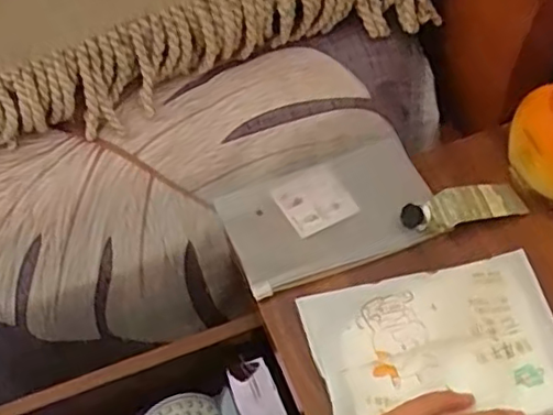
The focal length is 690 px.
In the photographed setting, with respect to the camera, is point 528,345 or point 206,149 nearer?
point 528,345

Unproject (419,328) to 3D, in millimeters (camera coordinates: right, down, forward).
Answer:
(87, 74, 416)

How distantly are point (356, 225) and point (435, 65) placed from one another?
0.656 feet

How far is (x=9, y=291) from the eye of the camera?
50.8 centimetres

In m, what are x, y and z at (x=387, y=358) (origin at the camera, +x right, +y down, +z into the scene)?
(0.067, 0.091, 0.412)

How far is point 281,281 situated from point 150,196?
0.131 m

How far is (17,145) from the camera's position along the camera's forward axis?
1.711 feet

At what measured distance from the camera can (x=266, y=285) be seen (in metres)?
0.454

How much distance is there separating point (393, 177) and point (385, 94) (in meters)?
0.083

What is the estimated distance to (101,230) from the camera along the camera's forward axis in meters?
0.513

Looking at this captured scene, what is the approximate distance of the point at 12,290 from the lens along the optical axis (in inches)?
20.03

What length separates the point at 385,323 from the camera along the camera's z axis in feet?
1.391

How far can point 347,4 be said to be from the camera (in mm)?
543

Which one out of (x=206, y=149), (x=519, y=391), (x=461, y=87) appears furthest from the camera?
(x=461, y=87)

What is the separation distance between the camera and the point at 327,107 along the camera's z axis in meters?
0.541

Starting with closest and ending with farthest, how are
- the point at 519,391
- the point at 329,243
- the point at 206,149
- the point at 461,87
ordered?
the point at 519,391
the point at 329,243
the point at 206,149
the point at 461,87

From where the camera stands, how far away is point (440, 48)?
600 millimetres

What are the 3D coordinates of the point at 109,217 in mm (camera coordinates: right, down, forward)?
(-125, 8, 511)

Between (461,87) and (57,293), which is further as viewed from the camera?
(461,87)

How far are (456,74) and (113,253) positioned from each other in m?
0.323

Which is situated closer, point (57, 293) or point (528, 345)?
point (528, 345)

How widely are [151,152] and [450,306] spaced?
0.814ft

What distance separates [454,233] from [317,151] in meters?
0.134
